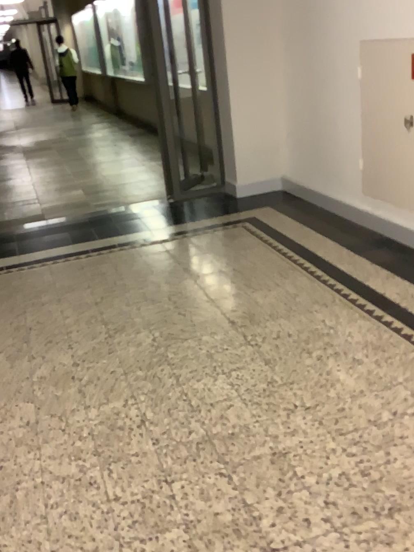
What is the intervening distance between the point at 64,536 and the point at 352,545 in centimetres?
86

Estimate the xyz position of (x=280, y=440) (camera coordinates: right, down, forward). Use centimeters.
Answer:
(26, 58, 232)

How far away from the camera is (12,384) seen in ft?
9.55

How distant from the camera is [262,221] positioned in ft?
16.3

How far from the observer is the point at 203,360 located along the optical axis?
295 centimetres

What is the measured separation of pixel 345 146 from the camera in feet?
14.9

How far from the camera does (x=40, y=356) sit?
3.15 m

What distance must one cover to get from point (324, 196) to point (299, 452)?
306cm

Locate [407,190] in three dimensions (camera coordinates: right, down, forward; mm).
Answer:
(1220, -523, 3947)

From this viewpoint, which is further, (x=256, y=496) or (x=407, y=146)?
(x=407, y=146)

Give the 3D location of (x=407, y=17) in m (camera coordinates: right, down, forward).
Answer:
(1.11, -1.43, 3.57)

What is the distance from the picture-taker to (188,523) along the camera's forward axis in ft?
6.51

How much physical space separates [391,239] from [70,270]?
2.11 m

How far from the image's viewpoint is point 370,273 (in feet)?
12.0

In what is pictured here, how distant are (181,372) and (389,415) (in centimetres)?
91

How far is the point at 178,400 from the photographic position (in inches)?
104

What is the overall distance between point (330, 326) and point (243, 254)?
4.07 feet

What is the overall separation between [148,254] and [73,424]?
6.73 feet

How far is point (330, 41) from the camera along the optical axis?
14.6 feet
